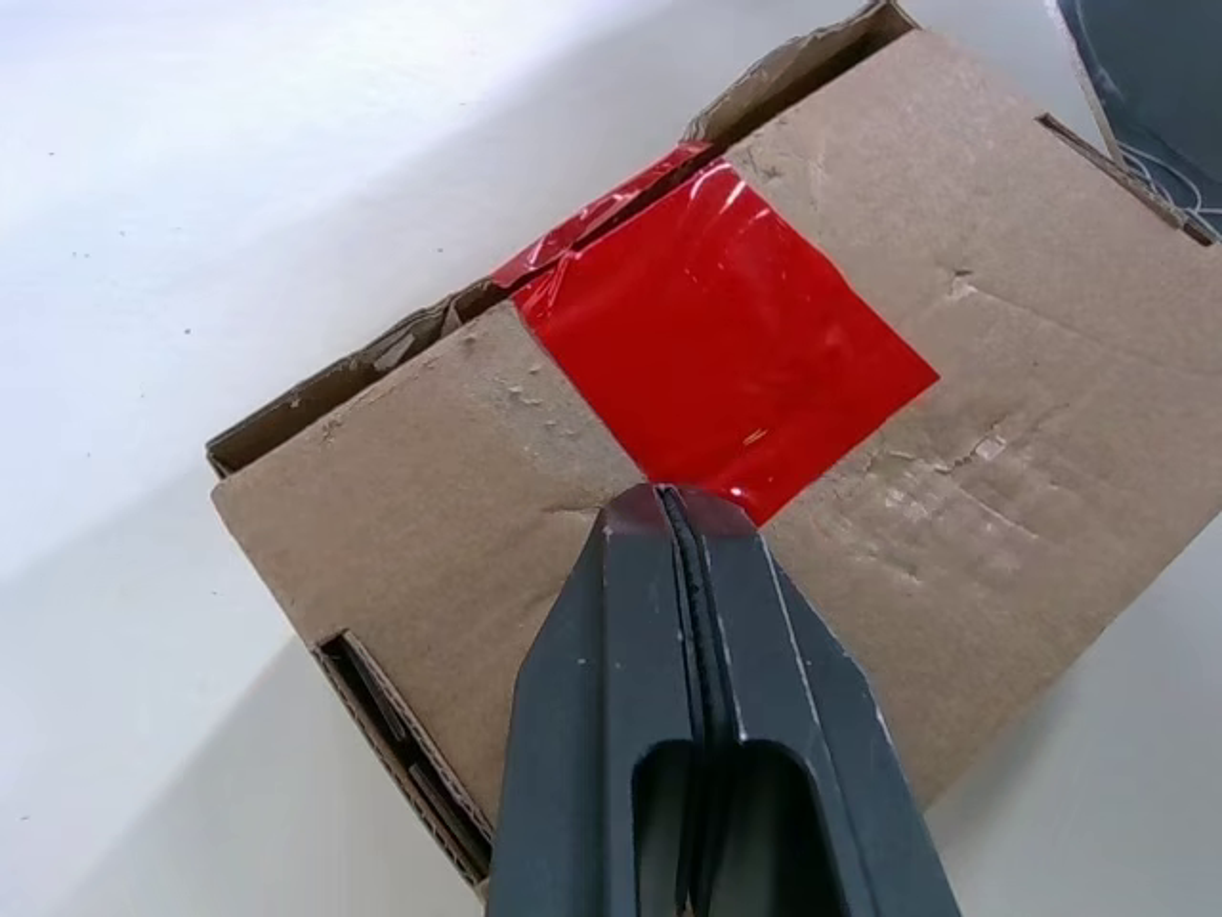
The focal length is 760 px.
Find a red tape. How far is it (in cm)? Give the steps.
Pixel: (726, 337)
Endpoints: (625, 224), (827, 468)
Span in pixels = √((827 − 625)² + (468 − 224)²) = 317 px
Actual span ≈ 5.1 cm
Depth = focal length × actual span ÷ span in pixels = 760 × 5.1 ÷ 317 = 12.2 cm
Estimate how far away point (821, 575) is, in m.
0.11
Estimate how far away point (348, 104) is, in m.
0.19
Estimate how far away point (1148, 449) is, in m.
0.11
